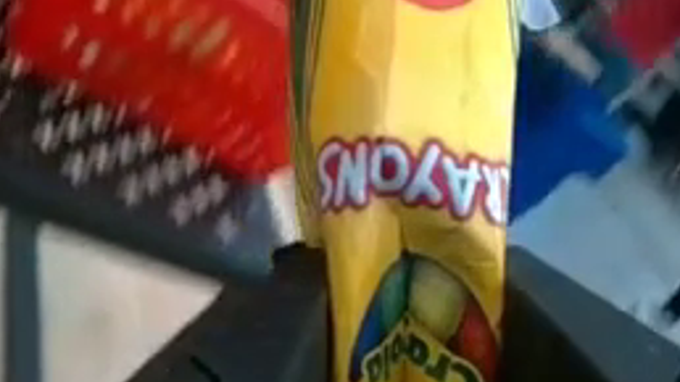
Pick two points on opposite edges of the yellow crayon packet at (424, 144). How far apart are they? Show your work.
Physical size ≈ 2.5 cm
Opposite edges: (291, 144), (512, 144)
Size in pixels = 512 - 291 = 221 px
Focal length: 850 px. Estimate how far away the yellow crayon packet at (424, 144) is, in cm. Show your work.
Depth = focal length · physical size / size in pixels = 850 · 2.5 / 221 = 9.6 cm
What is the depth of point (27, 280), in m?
0.362
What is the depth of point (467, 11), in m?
0.093
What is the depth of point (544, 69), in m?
3.375
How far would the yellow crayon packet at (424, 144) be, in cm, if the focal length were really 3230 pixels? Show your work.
Depth = focal length · physical size / size in pixels = 3230 · 2.5 / 221 = 36.5 cm
